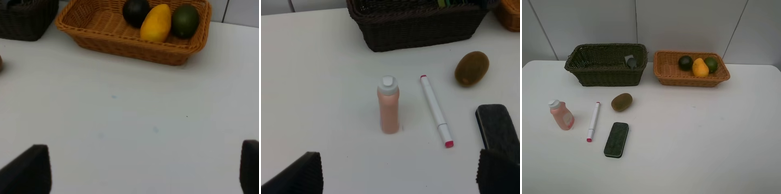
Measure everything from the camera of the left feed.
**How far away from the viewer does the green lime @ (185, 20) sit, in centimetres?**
57.5 cm

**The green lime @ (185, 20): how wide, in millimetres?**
57 mm

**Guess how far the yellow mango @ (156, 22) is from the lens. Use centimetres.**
55.3 cm

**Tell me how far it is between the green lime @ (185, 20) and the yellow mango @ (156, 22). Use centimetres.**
6.6 cm

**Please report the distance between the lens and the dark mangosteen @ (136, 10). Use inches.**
23.6 in

